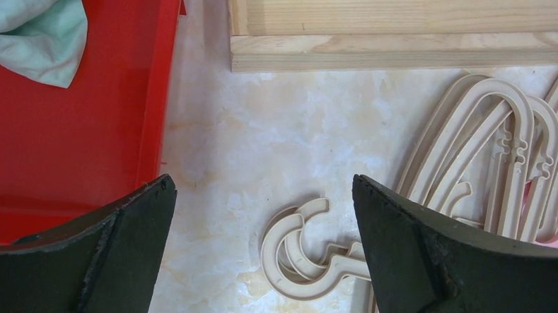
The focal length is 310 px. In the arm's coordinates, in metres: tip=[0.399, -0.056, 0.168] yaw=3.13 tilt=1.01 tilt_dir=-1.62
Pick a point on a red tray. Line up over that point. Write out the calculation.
Red tray: pixel (59, 146)
Going straight down, the gripper lands at: (253, 184)
Gap right in the picture ≈ -0.181 m
Gap up in the picture ≈ 0.034 m
Picture right, in the arm's axes = (cos(yaw), sin(yaw)) = (cos(3.13), sin(3.13)) = (-1.000, 0.012)
Picture up, in the arm's axes = (-sin(yaw), cos(yaw)) = (-0.012, -1.000)
Move = gap right * picture right + gap up * picture up = -0.181 * (-1.000, 0.012) + 0.034 * (-0.012, -1.000) = (0.181, -0.036) m
Target = tip + move = (0.399, -0.056) + (0.181, -0.036) = (0.580, -0.092) m
Distance to move = sqrt(0.181^2 + (-0.036)^2) = 0.185 m
Lined up already (within 0.02 m)? 0.185 >= 0.02, so no
